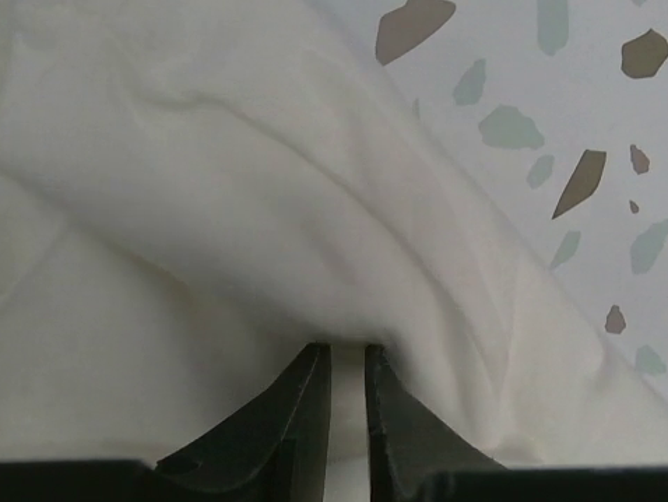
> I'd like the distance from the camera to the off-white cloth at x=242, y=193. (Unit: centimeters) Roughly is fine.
15
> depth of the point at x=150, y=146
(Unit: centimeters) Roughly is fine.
14
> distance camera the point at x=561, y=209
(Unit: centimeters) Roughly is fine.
17
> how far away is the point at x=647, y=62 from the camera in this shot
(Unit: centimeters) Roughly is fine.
17
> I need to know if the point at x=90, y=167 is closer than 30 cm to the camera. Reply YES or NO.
YES.
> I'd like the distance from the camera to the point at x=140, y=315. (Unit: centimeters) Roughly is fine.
14
